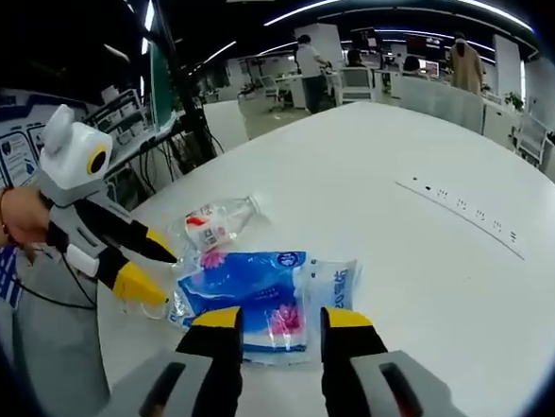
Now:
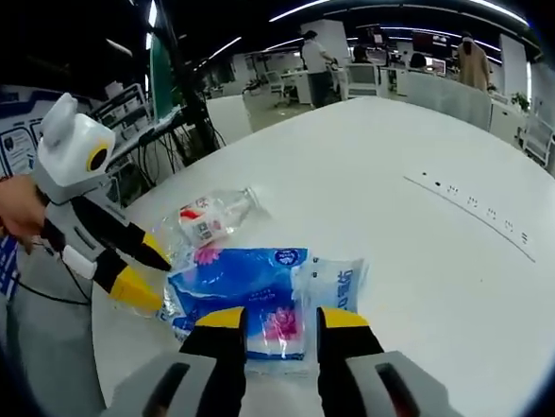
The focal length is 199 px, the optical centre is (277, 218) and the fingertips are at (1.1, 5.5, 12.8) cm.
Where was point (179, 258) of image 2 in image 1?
[187, 262]
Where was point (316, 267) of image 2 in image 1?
[314, 268]
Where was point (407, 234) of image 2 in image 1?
[398, 236]
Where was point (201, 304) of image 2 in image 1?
[210, 304]
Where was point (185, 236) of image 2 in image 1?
[191, 242]
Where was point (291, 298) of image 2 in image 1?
[293, 295]
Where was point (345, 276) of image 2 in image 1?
[341, 275]
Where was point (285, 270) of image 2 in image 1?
[287, 271]
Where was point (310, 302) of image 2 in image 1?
[309, 300]
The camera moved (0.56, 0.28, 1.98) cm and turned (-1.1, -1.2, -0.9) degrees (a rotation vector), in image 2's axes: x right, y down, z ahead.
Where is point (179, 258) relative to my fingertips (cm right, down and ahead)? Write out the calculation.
Same point in image 1: (187, 262)
Lens distortion: significant, but it mostly cancels in the depth
With the camera's turn undone = (187, 262) rotated by (1.1, 1.2, 0.9) degrees = (192, 256)
Disparity in x = 192 - 179 = 13 px
Pixels from centre = 192 - 277 = -85 px
Depth = (focal length × move right - pixels from centre × move ahead) / disparity = (199 × 0.56 - (-85) × 1.98) / 13 = (111.44 - (-168.3)) / 13 = 279.74 / 13 = 21.5 cm
Right of the camera ≈ -11.8 cm
Down from the camera ≈ 4.8 cm
From the fingertips = (right, down, depth) - fingertips = (-11.8, 4.8, 21.5) - (1.1, 5.5, 12.8) = (-12.9, -0.7, 8.7) cm
Between the fingers? no
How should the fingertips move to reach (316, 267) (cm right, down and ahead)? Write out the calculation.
Same point in image 1: (314, 268)
Lens distortion: small
With the camera's turn undone = (314, 268) rotated by (1.1, 1.2, 0.9) degrees = (317, 265)
Disparity in y = 265 - 267 = -2 px, too small to triangulate
Depth by eye ≈ 19.2 cm
Right of the camera ≈ 3.9 cm
Down from the camera ≈ 4.8 cm
From the fingertips = (right, down, depth) - fingertips = (3.9, 4.8, 19.2) - (1.1, 5.5, 12.8) = (2.8, -0.7, 6.4) cm
Between the fingers? no
